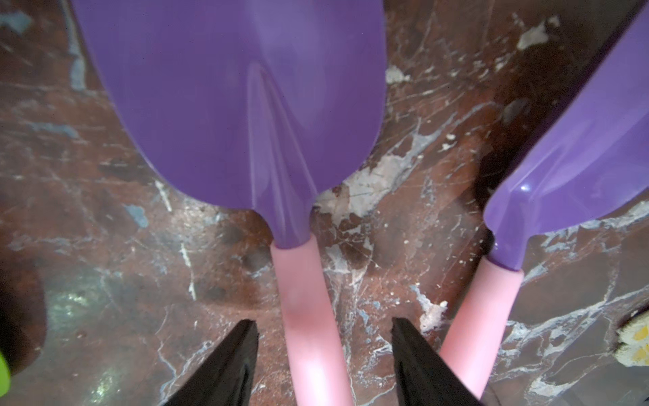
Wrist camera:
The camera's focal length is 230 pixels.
Answer true or false: the purple shovel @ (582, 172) is to the left of the pink handle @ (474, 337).

false

If this image were mirrored top-to-bottom, would the purple shovel then be to the right or left of the pink handle?

right

If you slide a sheet of paper down over the printed photo from its top edge, which of the purple shovel or the pink handle gets hidden first?

the purple shovel

